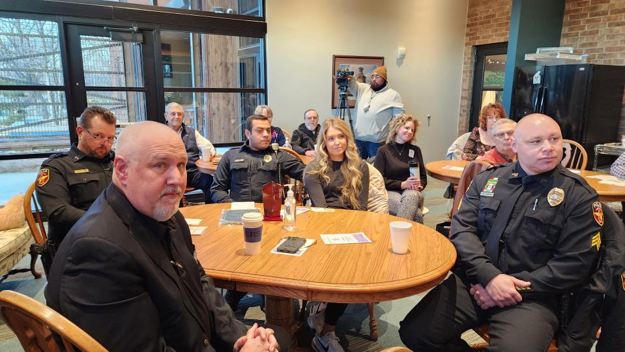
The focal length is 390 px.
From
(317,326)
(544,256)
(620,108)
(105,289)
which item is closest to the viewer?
(105,289)

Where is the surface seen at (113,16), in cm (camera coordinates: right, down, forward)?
(-222, -177, 433)

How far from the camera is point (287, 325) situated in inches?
71.2

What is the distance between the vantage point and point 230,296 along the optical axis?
2.47 m

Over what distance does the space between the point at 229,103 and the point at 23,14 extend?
2413 mm

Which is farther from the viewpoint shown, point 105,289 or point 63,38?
point 63,38

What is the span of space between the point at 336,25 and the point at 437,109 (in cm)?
241

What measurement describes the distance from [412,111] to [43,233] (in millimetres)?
5633

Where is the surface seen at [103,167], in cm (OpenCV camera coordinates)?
(-126, -5, 235)

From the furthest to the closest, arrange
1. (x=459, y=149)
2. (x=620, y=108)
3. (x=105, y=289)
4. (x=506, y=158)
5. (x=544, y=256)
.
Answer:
(x=620, y=108), (x=459, y=149), (x=506, y=158), (x=544, y=256), (x=105, y=289)

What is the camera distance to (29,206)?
2.10 m

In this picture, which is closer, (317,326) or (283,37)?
(317,326)

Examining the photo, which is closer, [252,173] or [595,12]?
[252,173]

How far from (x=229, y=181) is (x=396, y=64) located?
433cm

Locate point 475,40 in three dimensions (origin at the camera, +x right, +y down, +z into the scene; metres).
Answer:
(2.81, -2.34, 6.71)

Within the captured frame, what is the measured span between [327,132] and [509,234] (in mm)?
1354

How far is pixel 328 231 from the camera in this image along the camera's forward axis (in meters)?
1.84

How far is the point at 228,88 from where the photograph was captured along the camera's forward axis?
206 inches

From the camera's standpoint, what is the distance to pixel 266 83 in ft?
17.8

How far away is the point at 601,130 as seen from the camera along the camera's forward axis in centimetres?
503

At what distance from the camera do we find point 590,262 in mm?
1473

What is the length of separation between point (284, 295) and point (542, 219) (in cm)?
107

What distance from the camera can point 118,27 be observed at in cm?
441
